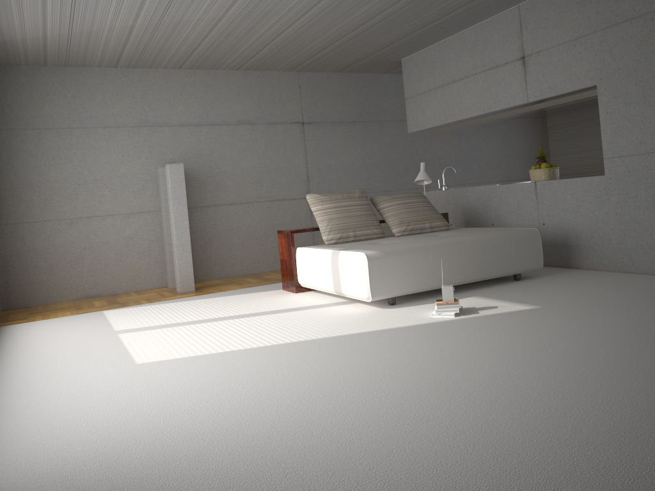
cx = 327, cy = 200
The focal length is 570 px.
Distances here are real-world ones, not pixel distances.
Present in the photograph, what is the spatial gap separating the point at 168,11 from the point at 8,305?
4.31m

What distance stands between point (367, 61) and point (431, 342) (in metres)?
5.97

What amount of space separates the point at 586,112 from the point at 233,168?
682cm

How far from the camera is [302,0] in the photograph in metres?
5.96

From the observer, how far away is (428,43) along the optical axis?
26.8ft

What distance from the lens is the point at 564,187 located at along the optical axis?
6.38 meters

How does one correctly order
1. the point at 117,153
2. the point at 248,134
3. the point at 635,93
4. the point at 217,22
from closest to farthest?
1. the point at 635,93
2. the point at 217,22
3. the point at 117,153
4. the point at 248,134

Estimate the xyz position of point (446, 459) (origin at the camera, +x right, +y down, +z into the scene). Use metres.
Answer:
(0.45, 0.97, 2.13)

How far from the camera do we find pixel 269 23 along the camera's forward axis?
6635mm

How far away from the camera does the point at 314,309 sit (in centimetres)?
536

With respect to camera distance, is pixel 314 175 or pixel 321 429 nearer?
pixel 321 429

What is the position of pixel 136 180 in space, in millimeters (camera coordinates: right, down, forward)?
(-2696, -278, 7983)

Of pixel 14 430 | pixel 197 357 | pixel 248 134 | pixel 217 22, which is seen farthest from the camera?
pixel 248 134

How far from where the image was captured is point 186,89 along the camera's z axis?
8.36m

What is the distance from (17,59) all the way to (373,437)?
683 centimetres

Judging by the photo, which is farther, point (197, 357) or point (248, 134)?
point (248, 134)

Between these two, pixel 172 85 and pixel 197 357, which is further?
pixel 172 85

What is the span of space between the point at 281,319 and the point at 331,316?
0.44 meters

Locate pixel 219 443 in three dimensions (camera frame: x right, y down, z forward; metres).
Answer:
(-0.47, 1.06, 2.46)

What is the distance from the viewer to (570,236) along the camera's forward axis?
6.36 m

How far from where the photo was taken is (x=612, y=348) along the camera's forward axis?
331 centimetres

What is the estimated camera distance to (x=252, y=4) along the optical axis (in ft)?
19.5

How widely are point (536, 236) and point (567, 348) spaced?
2.69 m
